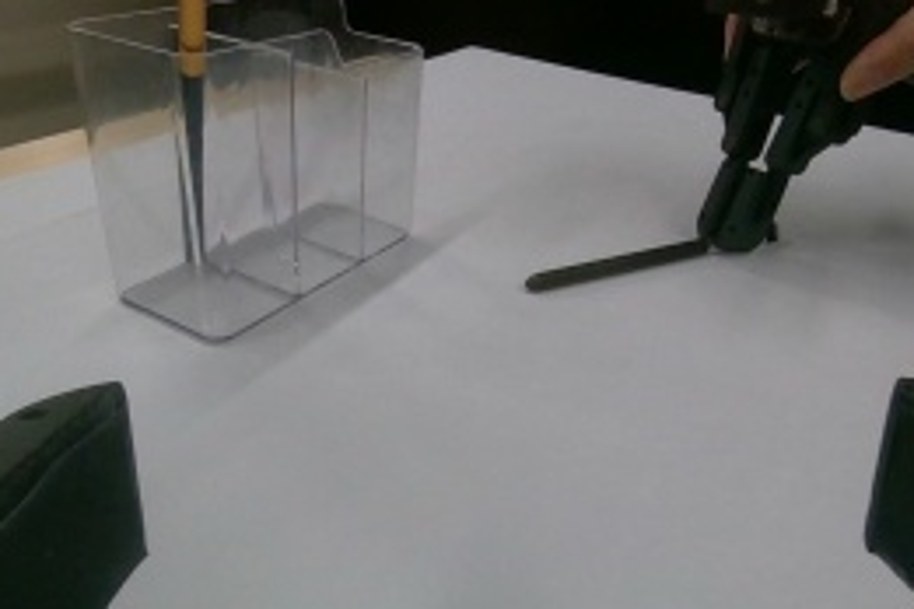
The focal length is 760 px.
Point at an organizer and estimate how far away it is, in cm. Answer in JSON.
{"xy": [253, 155], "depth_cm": 25.2}
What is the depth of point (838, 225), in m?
0.40
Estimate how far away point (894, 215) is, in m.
0.42
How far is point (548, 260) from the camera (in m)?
0.35
